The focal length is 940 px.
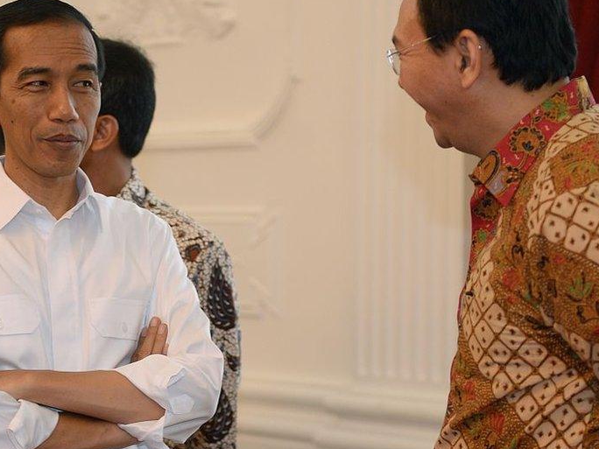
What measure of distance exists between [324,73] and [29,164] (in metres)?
1.69

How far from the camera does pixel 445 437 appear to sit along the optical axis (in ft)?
4.96

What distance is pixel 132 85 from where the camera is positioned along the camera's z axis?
2.33m

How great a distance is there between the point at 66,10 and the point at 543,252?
103 centimetres

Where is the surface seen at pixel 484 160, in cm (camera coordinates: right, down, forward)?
(30, -10, 152)

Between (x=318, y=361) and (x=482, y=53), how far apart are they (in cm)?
196

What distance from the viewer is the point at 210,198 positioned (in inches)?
138

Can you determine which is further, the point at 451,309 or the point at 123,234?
the point at 451,309

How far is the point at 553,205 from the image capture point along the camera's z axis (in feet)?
4.28

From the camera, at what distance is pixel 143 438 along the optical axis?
163 centimetres

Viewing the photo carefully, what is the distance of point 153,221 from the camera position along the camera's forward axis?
6.12 ft

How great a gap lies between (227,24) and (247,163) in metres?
0.53

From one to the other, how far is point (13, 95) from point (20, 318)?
424 millimetres

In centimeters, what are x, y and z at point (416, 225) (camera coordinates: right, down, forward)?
(38, 0, 307)

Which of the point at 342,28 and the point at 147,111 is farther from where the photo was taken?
the point at 342,28

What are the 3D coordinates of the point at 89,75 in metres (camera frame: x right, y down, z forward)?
(-0.40, -0.29, 1.80)

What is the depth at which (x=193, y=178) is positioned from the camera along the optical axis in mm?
3553

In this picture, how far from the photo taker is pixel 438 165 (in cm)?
302

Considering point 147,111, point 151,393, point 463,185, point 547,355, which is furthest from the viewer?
point 463,185

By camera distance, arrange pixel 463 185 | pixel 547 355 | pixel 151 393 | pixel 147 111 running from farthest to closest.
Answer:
pixel 463 185, pixel 147 111, pixel 151 393, pixel 547 355

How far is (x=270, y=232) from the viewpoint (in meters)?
3.38

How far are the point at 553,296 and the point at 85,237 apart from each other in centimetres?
89

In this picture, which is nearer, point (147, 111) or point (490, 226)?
point (490, 226)
